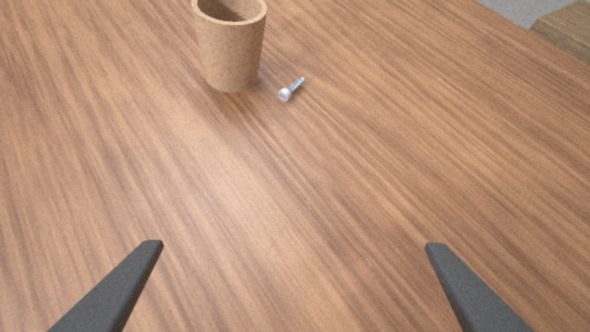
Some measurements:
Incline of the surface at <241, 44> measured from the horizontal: 86 degrees
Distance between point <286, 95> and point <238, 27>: 2.3 inches
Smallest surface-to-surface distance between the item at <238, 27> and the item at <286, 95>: 0.9 inches
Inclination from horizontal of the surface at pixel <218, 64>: 85 degrees
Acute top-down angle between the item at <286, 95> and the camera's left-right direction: 56 degrees
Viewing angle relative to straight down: 37 degrees
